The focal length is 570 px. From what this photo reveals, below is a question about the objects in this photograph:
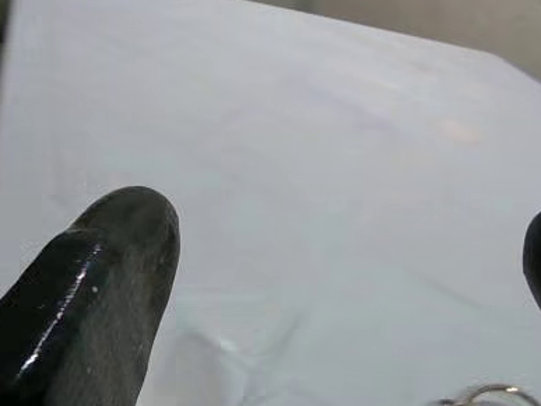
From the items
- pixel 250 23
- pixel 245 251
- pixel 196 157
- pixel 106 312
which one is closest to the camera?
pixel 106 312

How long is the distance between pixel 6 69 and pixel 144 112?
0.323 ft

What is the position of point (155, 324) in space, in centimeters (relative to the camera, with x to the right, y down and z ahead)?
(-1.9, 2.0, 9.7)

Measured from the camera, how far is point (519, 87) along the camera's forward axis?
0.826 m

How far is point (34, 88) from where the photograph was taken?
386 millimetres

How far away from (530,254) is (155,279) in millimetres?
66

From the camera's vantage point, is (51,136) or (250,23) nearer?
(51,136)

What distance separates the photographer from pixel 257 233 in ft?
1.022

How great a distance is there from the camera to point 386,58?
0.771 meters

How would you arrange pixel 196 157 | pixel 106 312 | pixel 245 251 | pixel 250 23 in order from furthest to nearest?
1. pixel 250 23
2. pixel 196 157
3. pixel 245 251
4. pixel 106 312

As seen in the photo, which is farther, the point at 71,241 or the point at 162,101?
the point at 162,101

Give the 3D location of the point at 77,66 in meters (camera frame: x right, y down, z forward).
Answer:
(-0.146, -0.104, 0.440)

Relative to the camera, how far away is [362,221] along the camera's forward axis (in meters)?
0.354

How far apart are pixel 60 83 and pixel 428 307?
0.288m

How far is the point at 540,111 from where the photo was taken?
750 mm

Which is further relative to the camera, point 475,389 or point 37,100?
point 37,100

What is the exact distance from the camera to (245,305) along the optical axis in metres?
0.259

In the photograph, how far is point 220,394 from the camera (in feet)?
0.702

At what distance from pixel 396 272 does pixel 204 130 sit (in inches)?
6.74

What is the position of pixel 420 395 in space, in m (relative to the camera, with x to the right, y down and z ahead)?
(0.063, 0.080, 0.238)

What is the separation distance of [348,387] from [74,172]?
0.596 ft

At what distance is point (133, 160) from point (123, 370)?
10.68 inches

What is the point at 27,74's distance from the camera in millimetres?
403
